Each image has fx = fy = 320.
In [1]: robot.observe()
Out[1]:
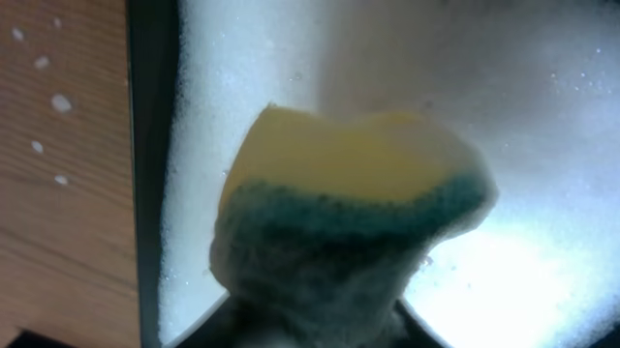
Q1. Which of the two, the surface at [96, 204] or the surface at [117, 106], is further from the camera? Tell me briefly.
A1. The surface at [96, 204] is farther.

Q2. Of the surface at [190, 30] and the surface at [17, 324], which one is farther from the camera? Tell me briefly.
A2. The surface at [17, 324] is further away.

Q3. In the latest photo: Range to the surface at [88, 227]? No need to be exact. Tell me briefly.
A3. It's 20 cm away.

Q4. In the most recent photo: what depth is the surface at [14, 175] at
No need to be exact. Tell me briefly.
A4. 19 cm, roughly.

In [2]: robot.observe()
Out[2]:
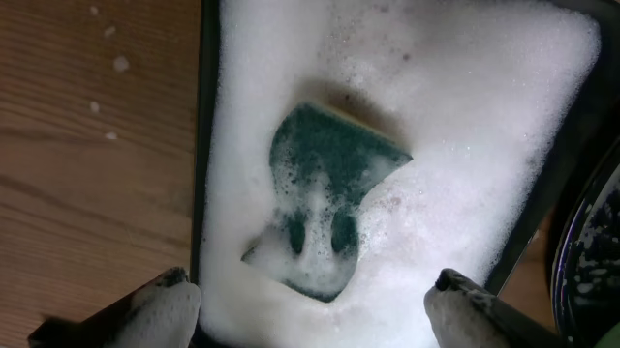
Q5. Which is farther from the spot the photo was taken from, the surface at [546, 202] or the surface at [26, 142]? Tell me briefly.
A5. The surface at [26, 142] is deeper.

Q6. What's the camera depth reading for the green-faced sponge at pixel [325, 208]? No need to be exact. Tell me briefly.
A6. The camera is 19 cm from the green-faced sponge at pixel [325, 208].

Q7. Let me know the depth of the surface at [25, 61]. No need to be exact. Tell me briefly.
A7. Close to 21 cm.

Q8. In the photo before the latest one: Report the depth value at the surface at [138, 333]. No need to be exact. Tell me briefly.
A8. It's about 25 cm away.

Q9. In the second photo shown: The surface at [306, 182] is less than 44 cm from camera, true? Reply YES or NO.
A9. YES

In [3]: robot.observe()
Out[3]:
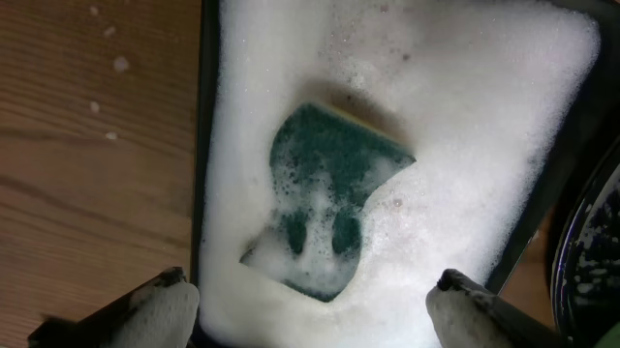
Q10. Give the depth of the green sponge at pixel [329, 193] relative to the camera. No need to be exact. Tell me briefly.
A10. 19 cm.

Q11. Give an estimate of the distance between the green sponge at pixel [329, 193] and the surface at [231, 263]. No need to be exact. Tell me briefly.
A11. Somewhere around 9 cm.

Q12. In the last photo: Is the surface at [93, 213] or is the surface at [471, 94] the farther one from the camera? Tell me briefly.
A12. The surface at [93, 213] lies farther out.

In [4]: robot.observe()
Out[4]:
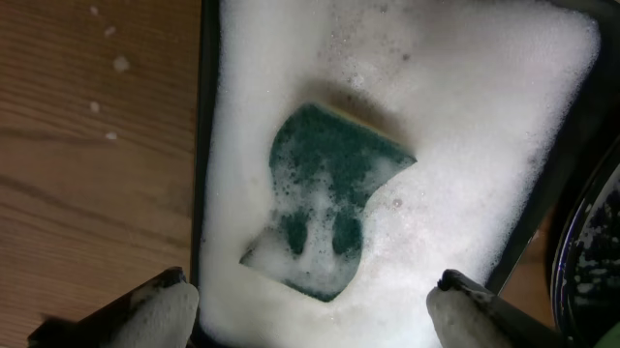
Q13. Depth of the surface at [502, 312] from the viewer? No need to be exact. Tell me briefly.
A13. It's about 7 cm away.

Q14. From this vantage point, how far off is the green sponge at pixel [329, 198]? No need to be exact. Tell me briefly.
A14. Depth: 20 cm.

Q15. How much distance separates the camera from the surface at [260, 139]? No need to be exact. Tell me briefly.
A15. It's about 19 cm away.

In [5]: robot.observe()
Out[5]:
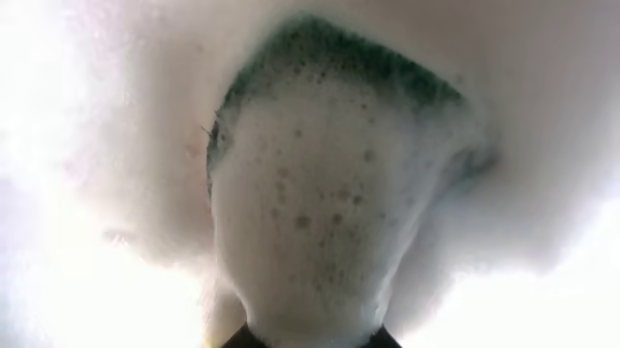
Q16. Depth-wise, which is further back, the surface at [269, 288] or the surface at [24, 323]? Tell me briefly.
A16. Farther: the surface at [24, 323]

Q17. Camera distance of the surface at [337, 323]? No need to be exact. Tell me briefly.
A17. Looks like 7 cm.

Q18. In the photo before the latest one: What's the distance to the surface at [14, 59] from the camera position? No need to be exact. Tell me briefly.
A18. Around 21 cm.

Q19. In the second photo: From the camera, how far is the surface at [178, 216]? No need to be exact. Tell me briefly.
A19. Roughly 24 cm from the viewpoint.

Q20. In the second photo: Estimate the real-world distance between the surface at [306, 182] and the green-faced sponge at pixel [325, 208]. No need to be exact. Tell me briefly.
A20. Around 2 cm, point to point.

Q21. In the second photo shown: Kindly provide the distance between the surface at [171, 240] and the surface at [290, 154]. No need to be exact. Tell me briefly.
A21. roughly 14 cm

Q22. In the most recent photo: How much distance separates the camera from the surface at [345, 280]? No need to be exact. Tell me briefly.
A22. Maybe 7 cm.

